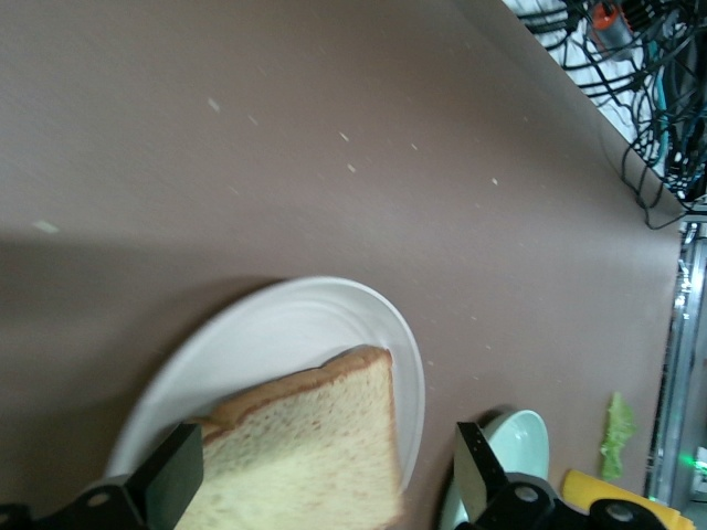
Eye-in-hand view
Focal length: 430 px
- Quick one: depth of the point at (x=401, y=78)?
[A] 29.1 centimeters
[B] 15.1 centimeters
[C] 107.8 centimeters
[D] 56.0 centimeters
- A
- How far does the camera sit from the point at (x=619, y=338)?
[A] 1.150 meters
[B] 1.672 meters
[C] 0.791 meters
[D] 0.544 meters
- C
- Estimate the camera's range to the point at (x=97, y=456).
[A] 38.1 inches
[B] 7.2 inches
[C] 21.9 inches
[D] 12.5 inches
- B
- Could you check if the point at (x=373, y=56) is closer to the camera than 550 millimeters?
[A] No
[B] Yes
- B
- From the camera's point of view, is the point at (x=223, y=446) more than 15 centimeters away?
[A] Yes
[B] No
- A
